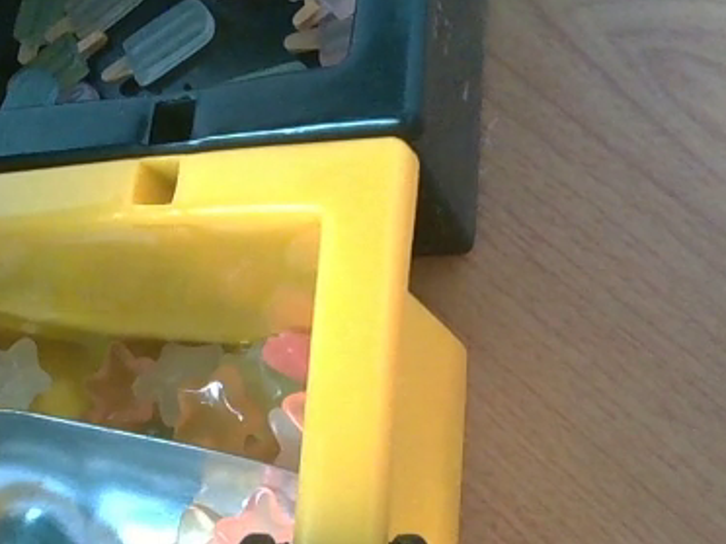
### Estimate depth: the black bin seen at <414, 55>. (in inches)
roughly 3.9 in

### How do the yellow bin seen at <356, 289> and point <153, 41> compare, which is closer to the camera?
the yellow bin seen at <356, 289>

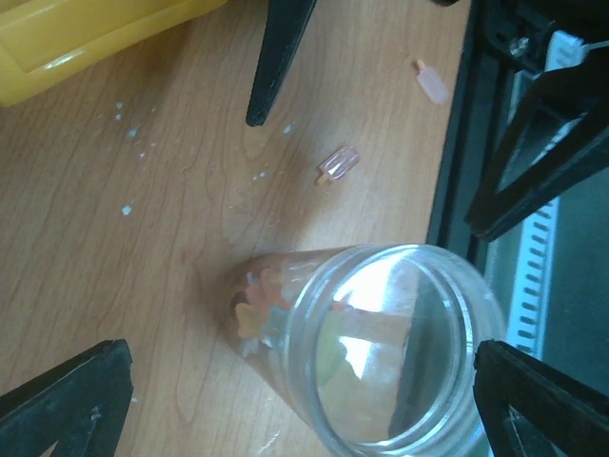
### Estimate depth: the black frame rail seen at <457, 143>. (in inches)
roughly 11.2 in

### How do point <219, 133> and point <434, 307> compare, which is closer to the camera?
point <434, 307>

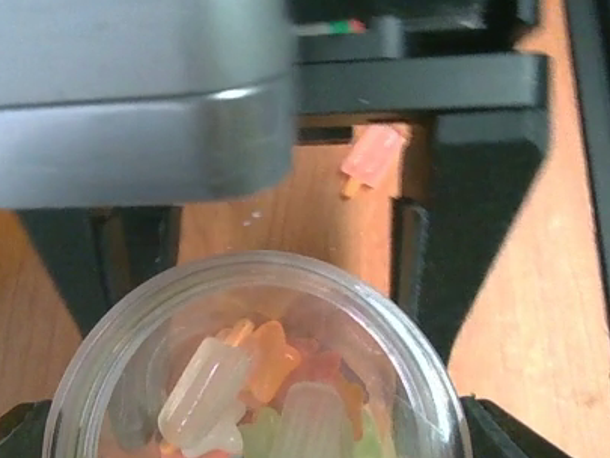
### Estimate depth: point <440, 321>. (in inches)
roughly 4.9 in

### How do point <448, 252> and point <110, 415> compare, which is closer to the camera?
point <110, 415>

